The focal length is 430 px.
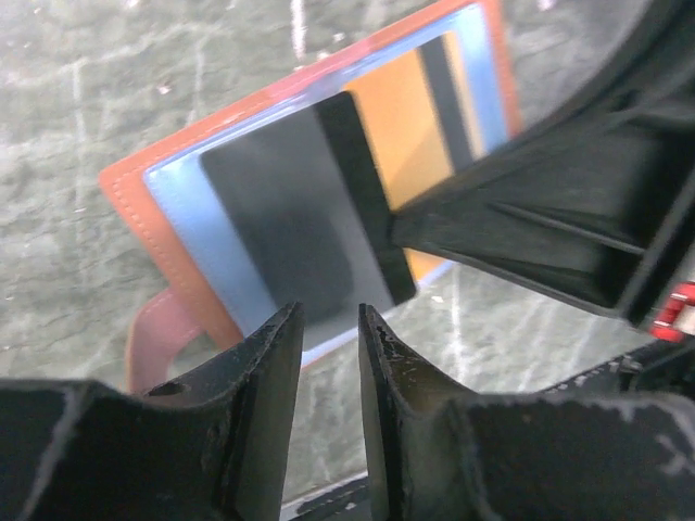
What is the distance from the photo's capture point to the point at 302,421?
0.193m

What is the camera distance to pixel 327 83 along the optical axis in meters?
0.147

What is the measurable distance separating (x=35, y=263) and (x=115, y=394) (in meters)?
0.115

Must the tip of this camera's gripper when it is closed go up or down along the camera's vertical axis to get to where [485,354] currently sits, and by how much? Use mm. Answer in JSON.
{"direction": "down", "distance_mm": 33}

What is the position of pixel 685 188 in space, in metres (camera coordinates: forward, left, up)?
(0.117, -0.094, 0.021)

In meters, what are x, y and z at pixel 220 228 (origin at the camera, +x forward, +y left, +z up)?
(0.142, 0.042, 0.012)

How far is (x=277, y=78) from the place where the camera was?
0.461 feet

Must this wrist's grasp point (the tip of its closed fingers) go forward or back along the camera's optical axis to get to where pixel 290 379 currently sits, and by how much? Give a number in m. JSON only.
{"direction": "back", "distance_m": 0.028}

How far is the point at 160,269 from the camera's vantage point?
14.2cm

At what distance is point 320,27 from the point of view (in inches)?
5.60

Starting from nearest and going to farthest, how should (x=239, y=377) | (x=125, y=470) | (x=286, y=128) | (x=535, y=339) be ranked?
(x=125, y=470), (x=239, y=377), (x=286, y=128), (x=535, y=339)

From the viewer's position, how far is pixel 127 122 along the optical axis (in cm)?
12.4

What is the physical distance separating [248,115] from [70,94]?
0.050 m

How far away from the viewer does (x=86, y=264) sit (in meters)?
0.131

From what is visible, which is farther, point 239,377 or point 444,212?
point 444,212

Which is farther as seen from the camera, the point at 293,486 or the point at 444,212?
the point at 293,486

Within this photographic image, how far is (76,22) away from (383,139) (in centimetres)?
9.9

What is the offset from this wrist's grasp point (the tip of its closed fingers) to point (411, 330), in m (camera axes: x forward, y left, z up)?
(0.058, -0.030, -0.014)

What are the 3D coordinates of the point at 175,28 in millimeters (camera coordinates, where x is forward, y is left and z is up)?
(123, 50, 68)

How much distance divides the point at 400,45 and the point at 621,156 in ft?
0.277

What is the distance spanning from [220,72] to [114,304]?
8.2cm

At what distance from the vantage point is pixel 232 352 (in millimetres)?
97

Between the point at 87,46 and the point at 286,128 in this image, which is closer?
the point at 87,46

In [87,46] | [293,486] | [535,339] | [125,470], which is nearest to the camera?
[125,470]

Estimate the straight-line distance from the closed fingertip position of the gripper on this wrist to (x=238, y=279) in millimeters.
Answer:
41

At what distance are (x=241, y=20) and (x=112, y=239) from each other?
0.079 meters

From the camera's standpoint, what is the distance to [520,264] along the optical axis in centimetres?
15.0
